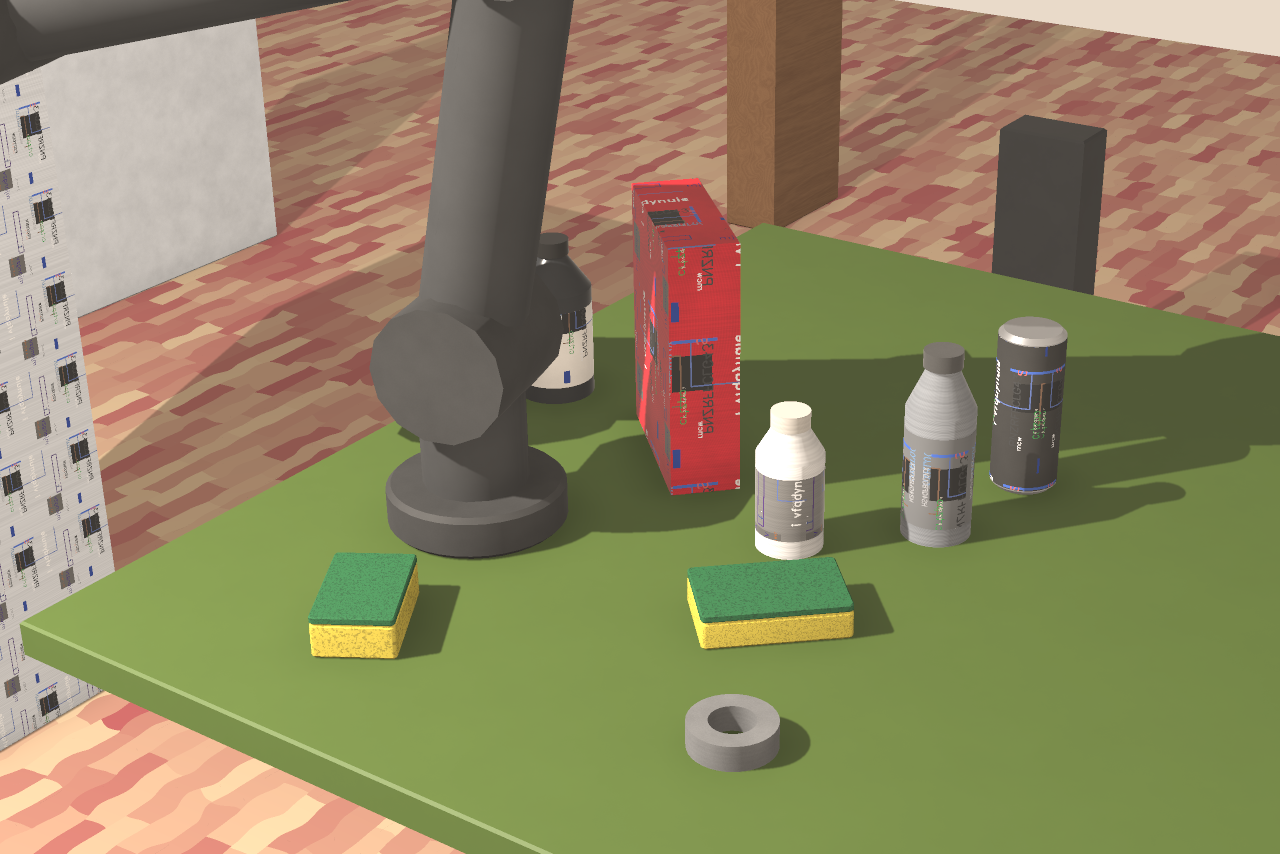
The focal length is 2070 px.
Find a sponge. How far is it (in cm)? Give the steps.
Position in the image: (769, 603)
Edge pixels: (690, 609), (850, 596)
Apparent size = sqrt((850 - 690)^2 + (609 - 596)^2) = 161 px
True size ≈ 11.3 cm
Distance = focal length * true size / apparent size = 2070 * 11.3 / 161 = 145.3 cm
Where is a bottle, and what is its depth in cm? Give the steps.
Position in the image: (789, 485)
Edge pixels: (790, 401), (790, 559)
Apparent size = 559 - 401 = 158 px
True size ≈ 12.0 cm
Distance = focal length * true size / apparent size = 2070 * 12.0 / 158 = 157.2 cm
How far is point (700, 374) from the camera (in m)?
1.609
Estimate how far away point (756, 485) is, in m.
1.548
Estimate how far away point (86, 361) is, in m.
3.993
